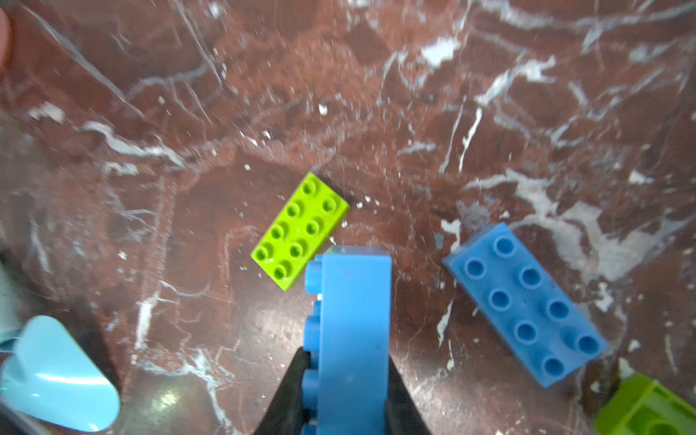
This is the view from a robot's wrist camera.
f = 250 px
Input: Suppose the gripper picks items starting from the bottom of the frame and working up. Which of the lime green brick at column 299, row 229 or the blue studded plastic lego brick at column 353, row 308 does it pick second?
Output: the lime green brick
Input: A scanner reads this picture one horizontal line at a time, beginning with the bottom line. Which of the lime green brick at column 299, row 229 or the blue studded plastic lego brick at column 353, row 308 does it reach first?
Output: the blue studded plastic lego brick
